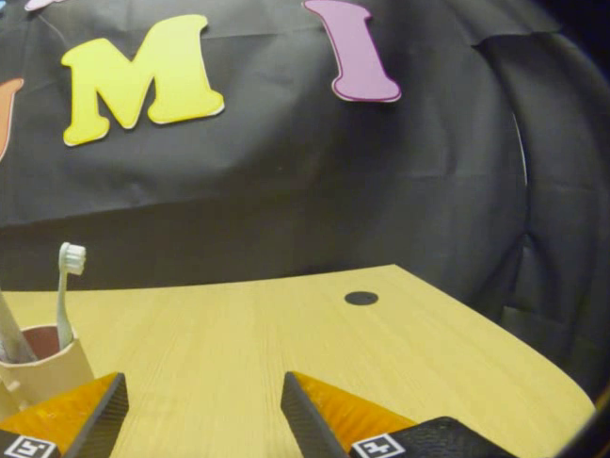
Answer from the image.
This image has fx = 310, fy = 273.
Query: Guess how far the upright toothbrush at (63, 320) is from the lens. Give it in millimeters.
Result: I'd say 142 mm.
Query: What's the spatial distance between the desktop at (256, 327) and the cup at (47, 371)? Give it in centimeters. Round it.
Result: Around 27 cm.
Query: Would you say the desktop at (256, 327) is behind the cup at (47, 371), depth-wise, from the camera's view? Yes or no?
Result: Yes.
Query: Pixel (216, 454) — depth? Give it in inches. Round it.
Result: The depth is 6 in.
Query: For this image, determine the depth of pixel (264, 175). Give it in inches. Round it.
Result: That's 21 in.
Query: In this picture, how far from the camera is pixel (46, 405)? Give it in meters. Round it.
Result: About 0.06 m.
